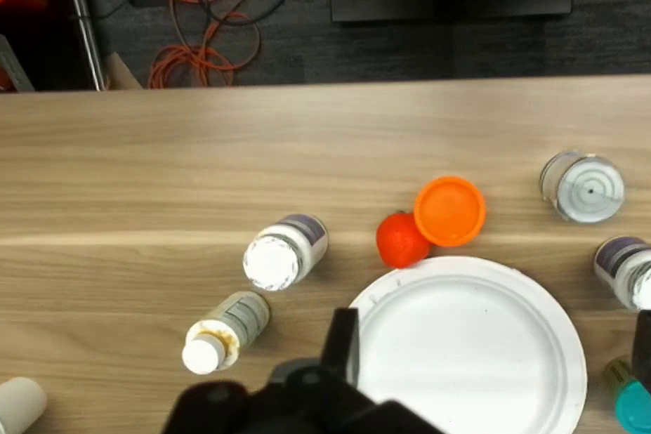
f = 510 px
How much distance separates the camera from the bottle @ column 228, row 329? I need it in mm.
378
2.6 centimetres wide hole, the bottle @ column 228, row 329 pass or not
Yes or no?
no
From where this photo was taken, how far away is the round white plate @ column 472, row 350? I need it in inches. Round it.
18
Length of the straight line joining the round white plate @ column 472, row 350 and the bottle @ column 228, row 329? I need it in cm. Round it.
20
